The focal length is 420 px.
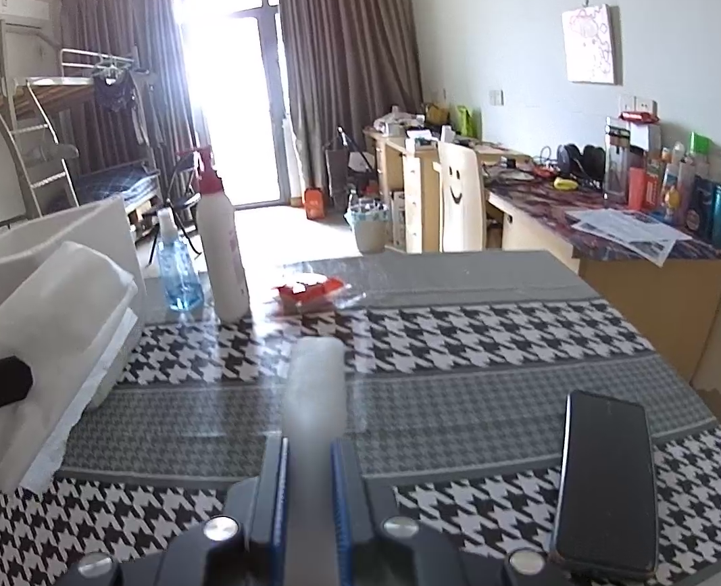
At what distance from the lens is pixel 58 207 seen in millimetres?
2673

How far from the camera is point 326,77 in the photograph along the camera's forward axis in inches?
133.87

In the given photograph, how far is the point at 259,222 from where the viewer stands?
3.573m

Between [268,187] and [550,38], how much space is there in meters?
3.066

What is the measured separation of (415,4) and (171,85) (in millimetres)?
2322

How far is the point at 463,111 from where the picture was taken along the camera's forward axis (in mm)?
2425

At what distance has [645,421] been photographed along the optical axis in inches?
10.52

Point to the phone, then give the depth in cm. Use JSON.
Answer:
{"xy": [606, 484], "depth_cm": 22.0}

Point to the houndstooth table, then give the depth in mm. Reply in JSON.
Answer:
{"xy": [478, 342], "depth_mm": 404}

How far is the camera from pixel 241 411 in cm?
32.1

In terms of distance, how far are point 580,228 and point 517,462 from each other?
0.643 m

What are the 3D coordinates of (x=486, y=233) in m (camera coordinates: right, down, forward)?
(0.353, -0.171, 1.120)

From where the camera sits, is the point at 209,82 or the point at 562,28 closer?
the point at 562,28

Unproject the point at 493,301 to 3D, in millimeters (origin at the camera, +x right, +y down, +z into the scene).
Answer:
(160, 7, 481)

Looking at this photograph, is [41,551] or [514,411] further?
[514,411]

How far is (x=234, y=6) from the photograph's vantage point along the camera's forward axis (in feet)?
10.330

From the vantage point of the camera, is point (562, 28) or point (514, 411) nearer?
point (514, 411)

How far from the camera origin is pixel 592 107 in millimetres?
1255

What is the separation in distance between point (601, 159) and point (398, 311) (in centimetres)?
110.1
